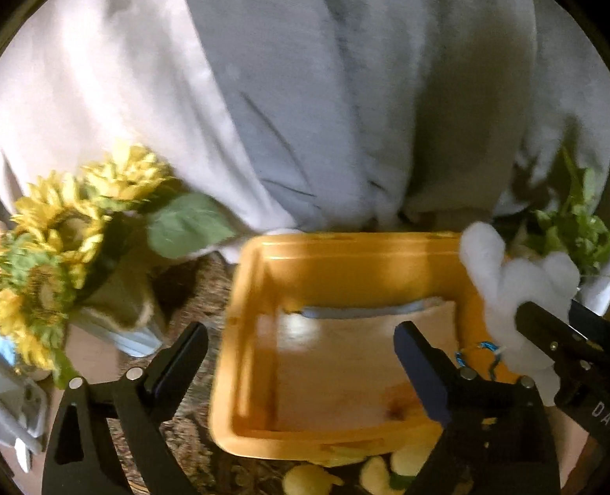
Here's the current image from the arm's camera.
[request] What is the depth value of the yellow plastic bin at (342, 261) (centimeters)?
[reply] 25.4cm
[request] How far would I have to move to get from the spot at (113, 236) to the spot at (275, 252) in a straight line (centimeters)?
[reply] 18.0cm
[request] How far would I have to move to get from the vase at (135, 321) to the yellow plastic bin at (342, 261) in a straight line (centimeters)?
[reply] 25.3cm
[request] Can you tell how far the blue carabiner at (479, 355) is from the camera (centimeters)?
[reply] 21.0cm
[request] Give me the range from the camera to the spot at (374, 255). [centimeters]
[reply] 24.8cm
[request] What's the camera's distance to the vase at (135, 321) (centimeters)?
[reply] 21.9cm
